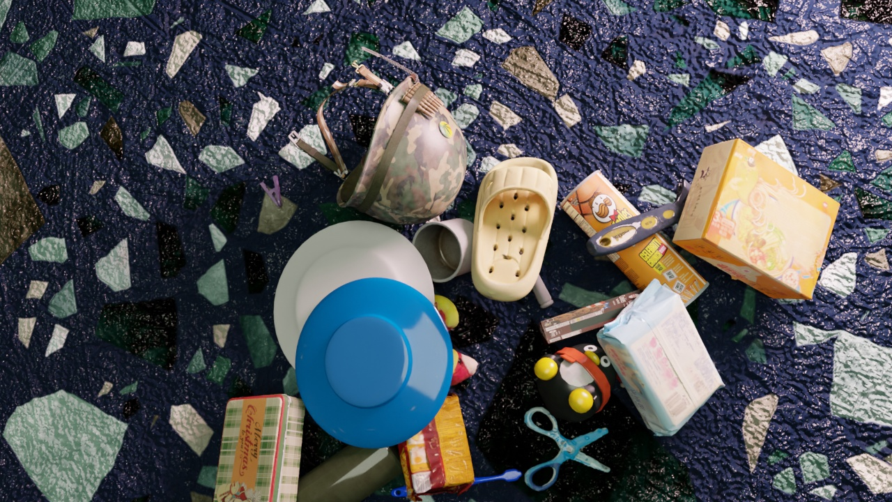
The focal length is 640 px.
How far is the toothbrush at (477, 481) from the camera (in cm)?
88.0
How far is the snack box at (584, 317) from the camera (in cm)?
88.9
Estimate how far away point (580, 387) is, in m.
0.81
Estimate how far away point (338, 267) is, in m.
0.88
